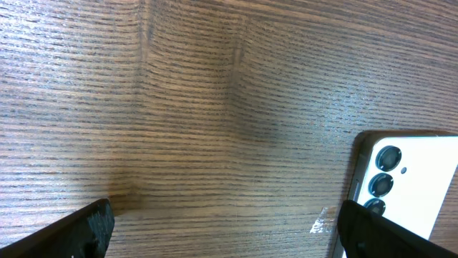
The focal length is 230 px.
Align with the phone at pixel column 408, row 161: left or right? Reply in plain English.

Right, no doubt.

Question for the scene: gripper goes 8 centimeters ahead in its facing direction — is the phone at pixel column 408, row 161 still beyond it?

No

